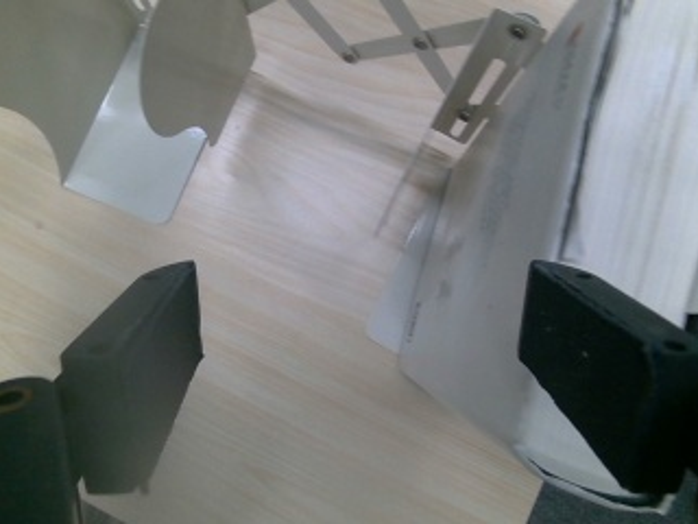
the spot at (214, 383) or the white book near (559, 219) in front - the white book near (559, 219)
the spot at (555, 337) depth value - 3.6 in
the spot at (363, 101) observed depth - 13.7 in
